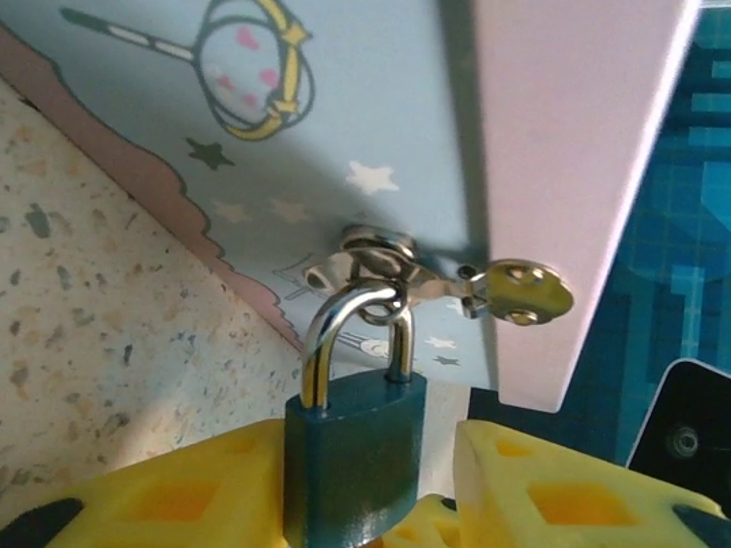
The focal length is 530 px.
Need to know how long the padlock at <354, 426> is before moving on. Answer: 0.042 m
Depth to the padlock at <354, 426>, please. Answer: 0.078 m
